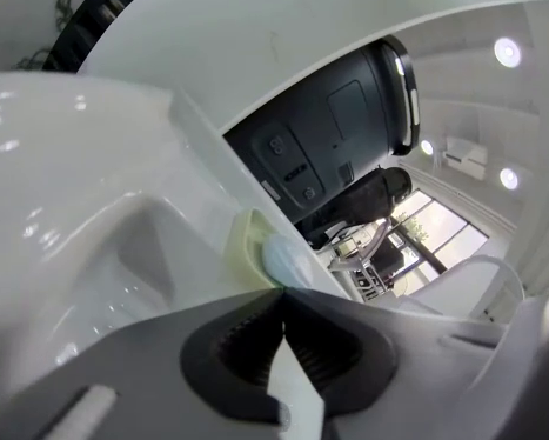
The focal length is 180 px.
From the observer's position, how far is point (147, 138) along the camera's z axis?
0.10 metres

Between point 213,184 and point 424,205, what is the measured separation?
6439mm

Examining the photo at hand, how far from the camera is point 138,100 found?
0.299ft

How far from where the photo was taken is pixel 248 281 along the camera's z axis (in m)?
0.14

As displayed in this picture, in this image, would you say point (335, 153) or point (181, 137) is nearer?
point (181, 137)

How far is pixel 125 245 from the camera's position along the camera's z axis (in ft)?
0.31

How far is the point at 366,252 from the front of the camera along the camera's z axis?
1068 mm

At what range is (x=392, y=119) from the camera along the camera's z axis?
0.49 m

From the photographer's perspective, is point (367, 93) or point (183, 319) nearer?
point (183, 319)

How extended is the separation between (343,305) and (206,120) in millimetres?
195

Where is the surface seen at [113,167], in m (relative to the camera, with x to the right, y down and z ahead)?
(-0.086, -0.026, 0.073)

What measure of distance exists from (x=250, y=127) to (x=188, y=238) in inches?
16.07

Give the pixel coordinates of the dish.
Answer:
(248, 252)

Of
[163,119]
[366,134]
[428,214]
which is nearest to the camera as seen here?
[163,119]

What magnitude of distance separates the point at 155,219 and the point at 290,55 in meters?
0.20

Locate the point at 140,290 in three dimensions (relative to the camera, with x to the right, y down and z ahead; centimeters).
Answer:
(-9.4, 5.1, 10.5)

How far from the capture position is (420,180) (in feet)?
16.15

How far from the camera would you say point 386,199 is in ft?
3.26
